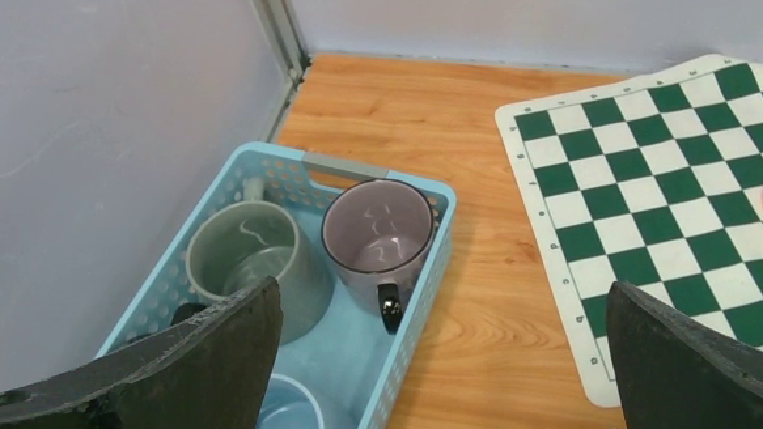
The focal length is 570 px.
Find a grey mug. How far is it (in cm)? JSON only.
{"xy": [378, 221], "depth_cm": 49.1}
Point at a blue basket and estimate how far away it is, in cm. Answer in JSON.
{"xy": [351, 362], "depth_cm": 47.1}
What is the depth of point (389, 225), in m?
0.499
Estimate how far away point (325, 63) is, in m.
0.686
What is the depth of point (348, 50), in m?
0.698
